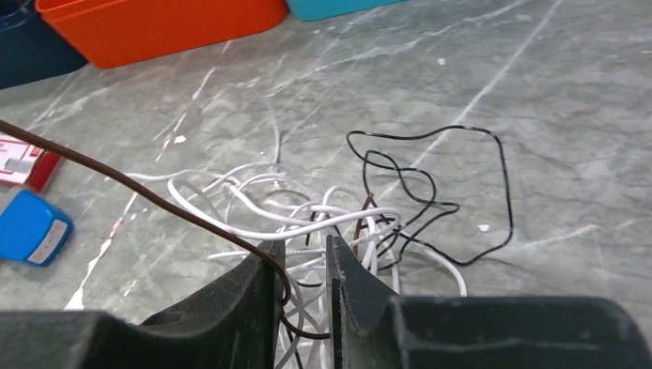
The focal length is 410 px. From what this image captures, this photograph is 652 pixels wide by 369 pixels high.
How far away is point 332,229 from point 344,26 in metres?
0.152

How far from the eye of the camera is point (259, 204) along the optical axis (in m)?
0.236

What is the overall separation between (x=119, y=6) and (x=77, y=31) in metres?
0.050

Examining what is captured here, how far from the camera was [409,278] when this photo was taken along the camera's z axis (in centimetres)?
19.3

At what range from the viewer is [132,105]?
0.312 meters

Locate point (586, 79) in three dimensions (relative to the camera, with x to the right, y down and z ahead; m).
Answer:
(0.137, -0.055, 0.215)

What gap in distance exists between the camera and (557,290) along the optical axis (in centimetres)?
17.3

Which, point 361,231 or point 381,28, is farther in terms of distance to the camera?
point 381,28

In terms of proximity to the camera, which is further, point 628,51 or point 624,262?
point 628,51

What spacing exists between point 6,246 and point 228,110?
6.51 inches

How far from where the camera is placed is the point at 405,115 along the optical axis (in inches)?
9.33

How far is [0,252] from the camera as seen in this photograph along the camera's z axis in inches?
9.88

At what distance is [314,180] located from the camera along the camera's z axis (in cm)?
23.4

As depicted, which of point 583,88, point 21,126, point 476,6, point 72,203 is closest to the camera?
point 583,88

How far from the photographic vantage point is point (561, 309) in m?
0.034

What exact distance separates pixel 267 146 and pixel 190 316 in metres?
0.188

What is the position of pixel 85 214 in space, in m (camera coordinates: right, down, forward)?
(-0.164, 0.021, 0.273)

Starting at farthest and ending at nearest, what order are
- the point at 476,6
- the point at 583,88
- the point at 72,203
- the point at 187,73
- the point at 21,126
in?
the point at 21,126
the point at 187,73
the point at 72,203
the point at 476,6
the point at 583,88

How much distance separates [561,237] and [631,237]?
27 mm

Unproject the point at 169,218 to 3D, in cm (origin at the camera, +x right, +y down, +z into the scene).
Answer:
(-9.7, 2.1, 25.1)

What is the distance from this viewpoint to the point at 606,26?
22.7 cm

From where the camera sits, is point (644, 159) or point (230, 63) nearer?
point (644, 159)

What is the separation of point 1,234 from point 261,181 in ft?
0.573
